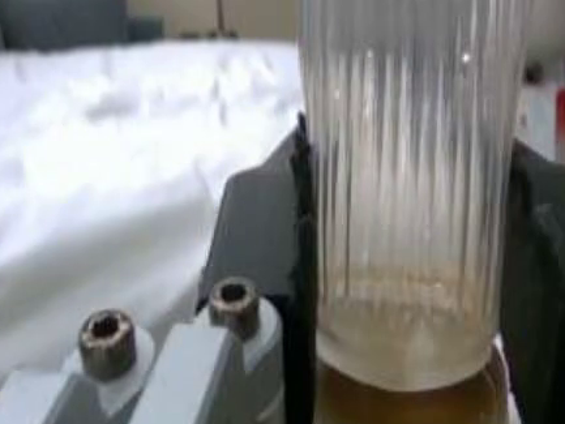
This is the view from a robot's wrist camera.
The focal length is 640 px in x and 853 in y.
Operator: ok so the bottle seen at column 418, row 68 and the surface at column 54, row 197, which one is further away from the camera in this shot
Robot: the surface at column 54, row 197
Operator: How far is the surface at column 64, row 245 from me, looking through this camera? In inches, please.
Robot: 18.2 inches
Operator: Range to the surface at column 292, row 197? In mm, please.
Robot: 107 millimetres
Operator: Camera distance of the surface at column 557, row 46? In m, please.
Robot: 2.701 metres
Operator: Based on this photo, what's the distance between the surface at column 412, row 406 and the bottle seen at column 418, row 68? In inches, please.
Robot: 1.7 inches
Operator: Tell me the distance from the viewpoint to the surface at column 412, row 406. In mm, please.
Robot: 107 millimetres
